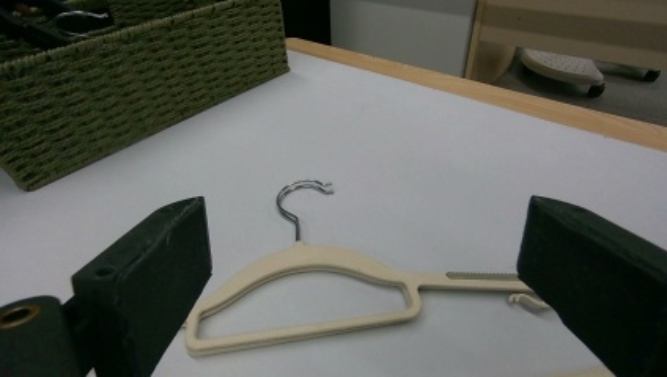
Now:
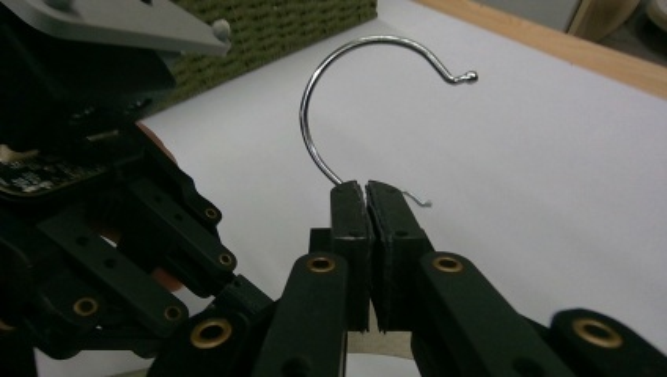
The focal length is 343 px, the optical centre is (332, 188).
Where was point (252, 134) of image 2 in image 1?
[189, 163]
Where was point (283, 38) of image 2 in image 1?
[212, 90]
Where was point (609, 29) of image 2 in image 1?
[497, 74]
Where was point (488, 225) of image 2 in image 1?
[376, 199]
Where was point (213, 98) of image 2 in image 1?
[153, 141]
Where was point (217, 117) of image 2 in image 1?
[158, 155]
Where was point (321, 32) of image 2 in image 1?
[244, 84]
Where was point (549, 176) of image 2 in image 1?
[420, 162]
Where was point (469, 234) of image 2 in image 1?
[363, 207]
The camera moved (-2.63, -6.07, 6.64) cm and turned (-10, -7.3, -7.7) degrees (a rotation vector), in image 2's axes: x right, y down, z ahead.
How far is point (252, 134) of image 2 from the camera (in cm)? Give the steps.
Match in image 1: (189, 163)
Lens distortion: small
With the camera's turn undone = (189, 163) rotated by (10, 7.3, 7.7) degrees = (243, 88)
Parallax in y = 88 - 134 = -46 px
Pixels from centre = 88 - 188 = -100 px
Depth = (focal length · move down - pixels from centre · move ahead) / parallax = (343 · (-6.07) - (-100) · 6.64) / (-46) = (-2082.01 - (-664)) / (-46) = -1418.01 / (-46) = 30.8 cm
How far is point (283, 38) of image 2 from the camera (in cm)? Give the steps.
Match in image 1: (212, 90)
Lens distortion: small
With the camera's turn undone = (212, 90) rotated by (10, 7.3, 7.7) degrees = (271, 13)
Parallax in y = 13 - 38 = -25 px
Pixels from centre = 13 - 188 = -175 px
Depth = (focal length · move down - pixels from centre · move ahead) / parallax = (343 · (-6.07) - (-175) · 6.64) / (-25) = (-2082.01 - (-1162)) / (-25) = -920.01 / (-25) = 36.8 cm
